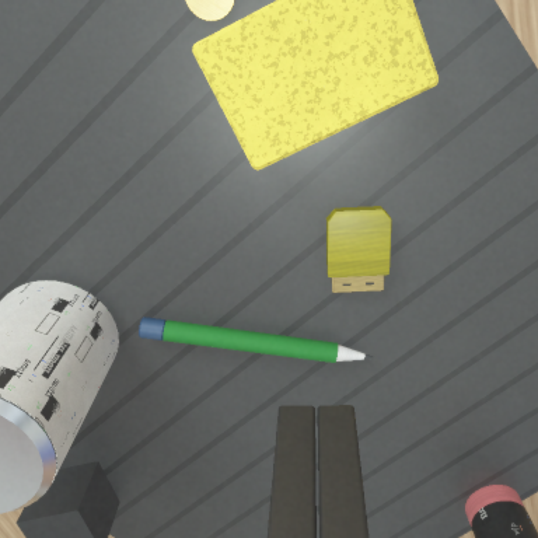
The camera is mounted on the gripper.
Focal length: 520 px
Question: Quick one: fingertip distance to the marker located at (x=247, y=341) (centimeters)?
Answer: 15.8 centimeters.

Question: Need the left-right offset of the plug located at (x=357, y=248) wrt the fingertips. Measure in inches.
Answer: 1.0 inches right.

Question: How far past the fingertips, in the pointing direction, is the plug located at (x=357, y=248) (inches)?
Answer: 5.8 inches.

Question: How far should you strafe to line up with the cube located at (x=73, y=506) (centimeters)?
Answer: 15.6 centimeters left.

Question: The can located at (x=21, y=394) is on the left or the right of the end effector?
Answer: Left.

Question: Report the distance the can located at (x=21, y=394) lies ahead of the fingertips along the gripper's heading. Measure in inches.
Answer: 1.9 inches.

